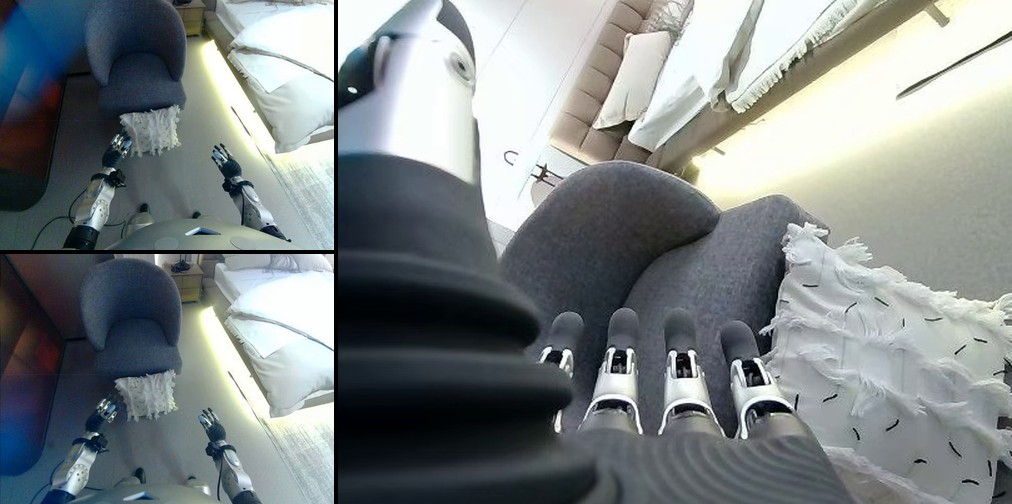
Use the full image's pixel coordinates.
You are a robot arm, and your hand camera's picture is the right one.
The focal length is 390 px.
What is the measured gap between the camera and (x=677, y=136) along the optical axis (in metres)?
2.12

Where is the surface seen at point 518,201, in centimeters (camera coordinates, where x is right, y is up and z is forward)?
(-91.7, 29.3, 218.4)

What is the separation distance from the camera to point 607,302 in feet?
3.81

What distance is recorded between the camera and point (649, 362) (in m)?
0.82

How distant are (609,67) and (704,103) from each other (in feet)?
3.40

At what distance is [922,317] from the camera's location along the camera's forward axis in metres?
0.62

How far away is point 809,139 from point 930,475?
1.17 metres

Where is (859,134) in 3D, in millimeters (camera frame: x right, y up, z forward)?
(557, 363, 1268)

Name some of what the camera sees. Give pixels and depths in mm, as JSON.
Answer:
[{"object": "cushion", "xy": [896, 360], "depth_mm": 576}]

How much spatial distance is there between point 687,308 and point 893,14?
36.74 inches

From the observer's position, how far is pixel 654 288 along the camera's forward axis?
1010 mm

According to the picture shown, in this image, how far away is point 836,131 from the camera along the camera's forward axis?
136.9 centimetres

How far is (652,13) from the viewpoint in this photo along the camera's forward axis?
2.50 m

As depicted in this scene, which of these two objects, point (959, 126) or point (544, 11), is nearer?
point (959, 126)

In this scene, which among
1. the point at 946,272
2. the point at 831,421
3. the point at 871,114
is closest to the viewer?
the point at 831,421

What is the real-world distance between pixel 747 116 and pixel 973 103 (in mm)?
745

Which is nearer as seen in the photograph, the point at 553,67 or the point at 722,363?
the point at 722,363

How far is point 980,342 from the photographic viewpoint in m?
0.63
